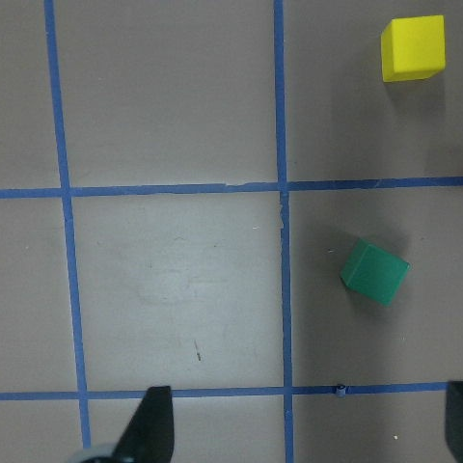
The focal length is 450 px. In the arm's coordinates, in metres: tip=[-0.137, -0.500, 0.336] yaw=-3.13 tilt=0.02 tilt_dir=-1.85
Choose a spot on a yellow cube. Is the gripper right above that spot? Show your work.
Yellow cube: at (413, 40)
Going straight down, the gripper lands at: (282, 256)
Offset right in the image ≈ 0.126 m
Offset up in the image ≈ 0.211 m
Image right, in the arm's axes = (cos(yaw), sin(yaw)) = (cos(-3.13), sin(-3.13)) = (-1.000, -0.012)
Image up, in the arm's axes = (-sin(yaw), cos(yaw)) = (0.012, -1.000)
Move = offset right * image right + offset up * image up = 0.126 * (-1.000, -0.012) + 0.211 * (0.012, -1.000) = (-0.123, -0.213) m
Goal = tip + move = (-0.137, -0.500) + (-0.123, -0.213) = (-0.260, -0.713) m
Distance to move = sqrt((-0.123)^2 + (-0.213)^2) = 0.246 m
Lined up (within 0.02 m)? 0.246 >= 0.02, so no
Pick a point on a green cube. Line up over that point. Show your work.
Green cube: at (374, 272)
Going straight down, the gripper lands at: (282, 256)
Offset right in the image ≈ 0.091 m
Offset up in the image ≈ -0.012 m
Image right, in the arm's axes = (cos(yaw), sin(yaw)) = (cos(-3.13), sin(-3.13)) = (-1.000, -0.012)
Image up, in the arm's axes = (-sin(yaw), cos(yaw)) = (0.012, -1.000)
Move = offset right * image right + offset up * image up = 0.091 * (-1.000, -0.012) + (-0.012) * (0.012, -1.000) = (-0.091, 0.011) m
Goal = tip + move = (-0.137, -0.500) + (-0.091, 0.011) = (-0.228, -0.489) m
Distance to move = sqrt((-0.091)^2 + 0.011^2) = 0.092 m
Lined up already (within 0.02 m)? 0.092 >= 0.02, so no
